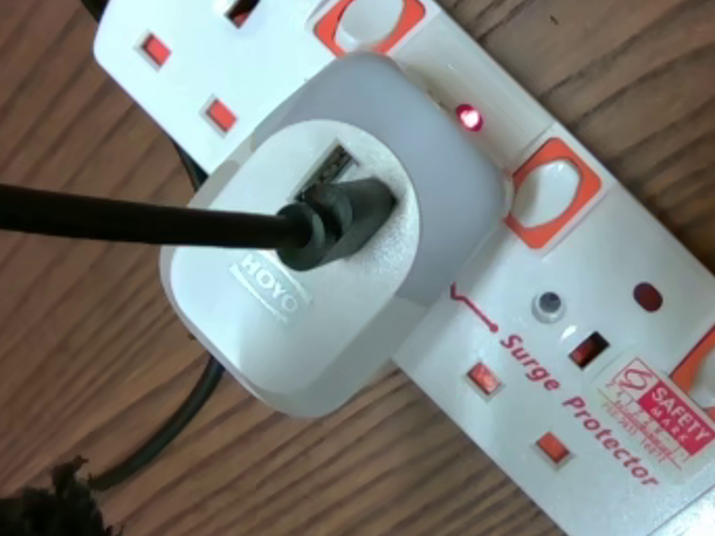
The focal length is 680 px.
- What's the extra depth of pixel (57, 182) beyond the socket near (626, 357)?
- 7.3 centimeters
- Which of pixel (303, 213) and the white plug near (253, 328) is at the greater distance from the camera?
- The white plug near (253, 328)
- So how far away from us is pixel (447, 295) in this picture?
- 15.1 centimeters
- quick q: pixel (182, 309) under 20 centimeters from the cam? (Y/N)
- Y
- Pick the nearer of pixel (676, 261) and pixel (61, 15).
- Pixel (676, 261)
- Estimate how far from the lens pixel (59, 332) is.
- 22.0 centimeters
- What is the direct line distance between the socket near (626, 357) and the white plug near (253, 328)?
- 7.7 centimeters
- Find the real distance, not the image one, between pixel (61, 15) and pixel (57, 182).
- 4.7 centimeters
